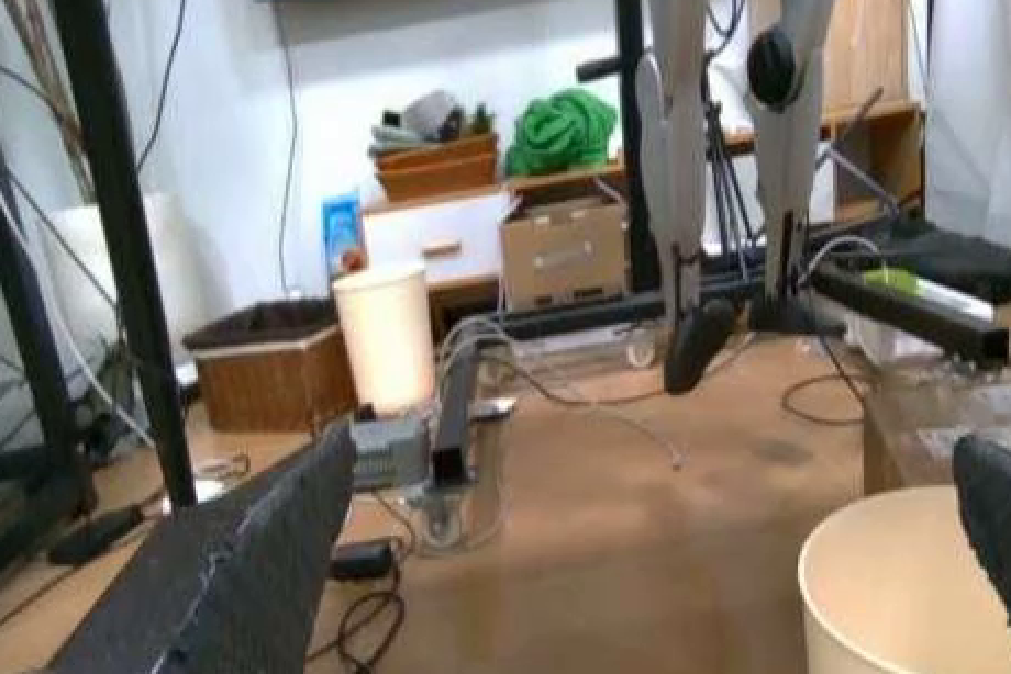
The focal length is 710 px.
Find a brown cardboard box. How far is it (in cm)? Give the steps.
Position in the image: (563, 249)
Edge pixels: (503, 260), (625, 242)
Apparent size = sqrt((625 - 503)^2 + (260 - 242)^2) = 123 px
Real size: about 35.5 cm
Distance = focal length * real size / apparent size = 710 * 35.5 / 123 = 204.9 cm
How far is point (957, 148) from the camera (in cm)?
215.0
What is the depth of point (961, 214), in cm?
219.7
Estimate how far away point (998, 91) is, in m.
1.935
